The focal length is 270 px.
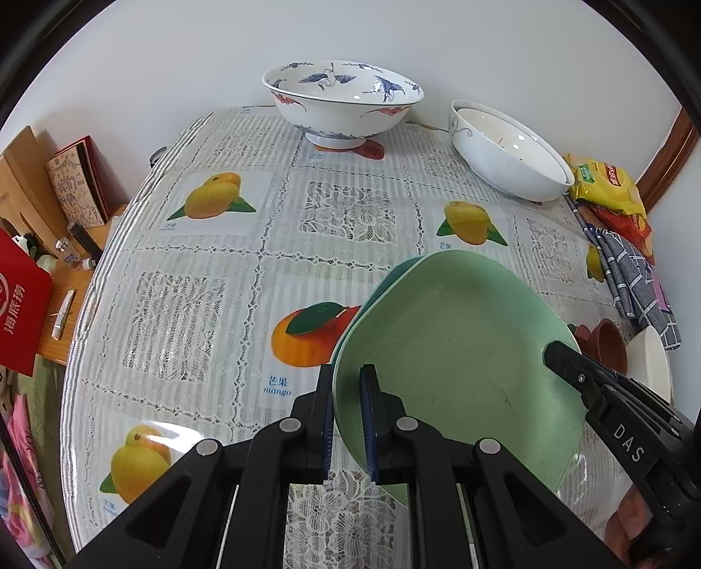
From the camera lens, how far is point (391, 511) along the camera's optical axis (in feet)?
0.423

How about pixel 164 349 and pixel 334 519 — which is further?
pixel 164 349

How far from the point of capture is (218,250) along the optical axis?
19.4cm

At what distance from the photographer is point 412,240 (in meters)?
0.216

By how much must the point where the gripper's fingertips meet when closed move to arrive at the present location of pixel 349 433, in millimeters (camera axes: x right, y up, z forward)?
(2, -22, -21)

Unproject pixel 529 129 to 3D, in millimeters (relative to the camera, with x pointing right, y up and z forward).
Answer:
(296, 283, 288)

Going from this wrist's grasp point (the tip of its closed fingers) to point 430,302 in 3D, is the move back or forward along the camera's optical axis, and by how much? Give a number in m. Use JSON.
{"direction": "forward", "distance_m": 0.021}

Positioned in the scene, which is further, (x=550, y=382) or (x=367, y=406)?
(x=550, y=382)

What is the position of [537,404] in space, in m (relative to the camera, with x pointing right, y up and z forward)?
(0.123, -0.064, 0.132)

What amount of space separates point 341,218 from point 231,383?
0.155 m

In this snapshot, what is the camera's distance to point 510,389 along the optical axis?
0.456 feet

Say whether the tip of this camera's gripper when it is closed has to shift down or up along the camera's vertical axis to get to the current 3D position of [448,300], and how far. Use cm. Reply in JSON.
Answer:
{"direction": "up", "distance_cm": 3.7}

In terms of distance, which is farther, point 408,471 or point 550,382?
point 550,382

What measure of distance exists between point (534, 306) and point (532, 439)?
8.5 centimetres

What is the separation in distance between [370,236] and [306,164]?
116 millimetres

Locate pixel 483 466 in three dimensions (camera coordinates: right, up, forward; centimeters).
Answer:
(3.7, -4.4, 5.6)

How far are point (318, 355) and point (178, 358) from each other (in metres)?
0.097

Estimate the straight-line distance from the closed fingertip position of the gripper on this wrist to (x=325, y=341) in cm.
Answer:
4.7

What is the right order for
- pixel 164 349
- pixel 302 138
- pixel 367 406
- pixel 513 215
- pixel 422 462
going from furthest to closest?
1. pixel 302 138
2. pixel 513 215
3. pixel 164 349
4. pixel 367 406
5. pixel 422 462

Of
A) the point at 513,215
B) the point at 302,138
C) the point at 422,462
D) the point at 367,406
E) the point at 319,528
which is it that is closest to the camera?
the point at 422,462

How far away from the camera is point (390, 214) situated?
227mm

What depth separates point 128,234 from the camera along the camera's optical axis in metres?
0.191

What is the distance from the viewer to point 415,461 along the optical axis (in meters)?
0.062

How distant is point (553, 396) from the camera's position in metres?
0.128

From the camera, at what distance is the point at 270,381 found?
0.518 ft

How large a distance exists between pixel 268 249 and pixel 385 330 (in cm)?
11.6

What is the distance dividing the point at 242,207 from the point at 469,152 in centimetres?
25.5
